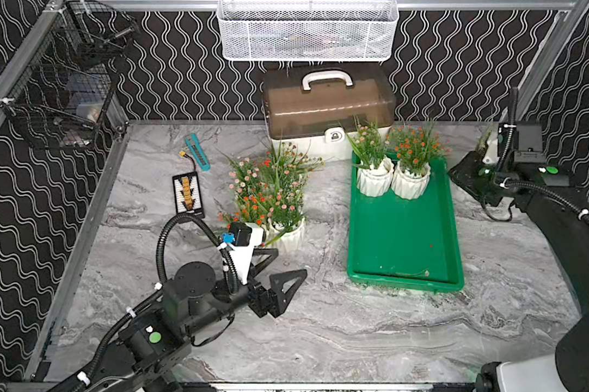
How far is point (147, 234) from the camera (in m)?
0.99
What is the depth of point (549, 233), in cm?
54.6
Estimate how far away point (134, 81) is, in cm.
115.5
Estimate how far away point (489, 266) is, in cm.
94.0
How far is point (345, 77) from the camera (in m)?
1.04
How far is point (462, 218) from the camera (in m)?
1.02
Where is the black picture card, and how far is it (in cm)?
(190, 205), 102.3 cm
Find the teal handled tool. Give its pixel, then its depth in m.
(203, 160), 1.129 m
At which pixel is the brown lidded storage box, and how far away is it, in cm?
(316, 107), 96.8 cm
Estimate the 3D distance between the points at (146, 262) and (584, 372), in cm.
82.8
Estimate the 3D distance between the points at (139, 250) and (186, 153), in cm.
30.6
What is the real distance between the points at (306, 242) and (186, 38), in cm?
60.7
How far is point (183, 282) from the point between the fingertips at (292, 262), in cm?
21.9
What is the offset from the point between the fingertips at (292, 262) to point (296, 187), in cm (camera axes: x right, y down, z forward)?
1.0, -12.3, 18.3
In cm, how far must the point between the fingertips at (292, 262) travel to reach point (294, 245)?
22.6
